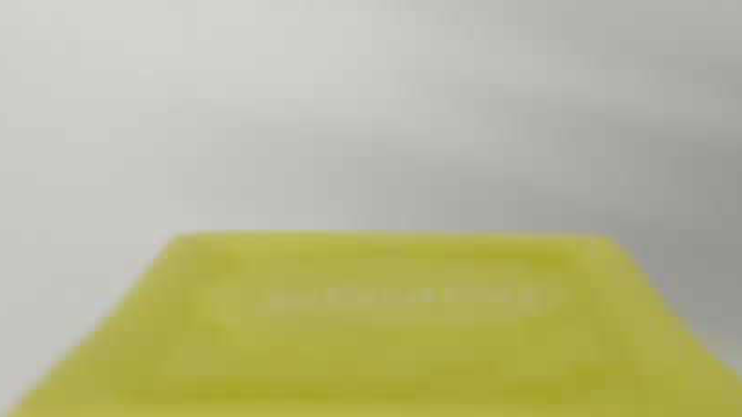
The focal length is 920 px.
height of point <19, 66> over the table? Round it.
Relative to the table, the height of point <19, 66> is 0 centimeters.
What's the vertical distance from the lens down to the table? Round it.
The lens's height over the table is 36 centimeters.
